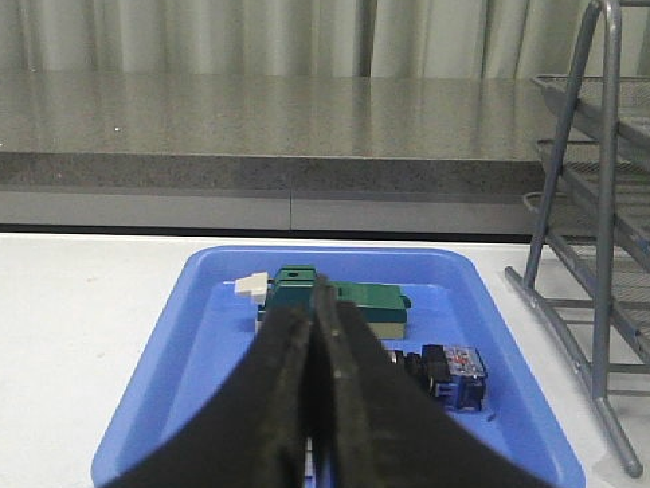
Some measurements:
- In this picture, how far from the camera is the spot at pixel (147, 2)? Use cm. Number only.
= 123.5
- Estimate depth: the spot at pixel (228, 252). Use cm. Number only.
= 62.1
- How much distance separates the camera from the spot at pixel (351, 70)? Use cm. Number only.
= 126.8
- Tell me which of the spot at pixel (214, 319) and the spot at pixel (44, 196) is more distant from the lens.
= spot at pixel (44, 196)
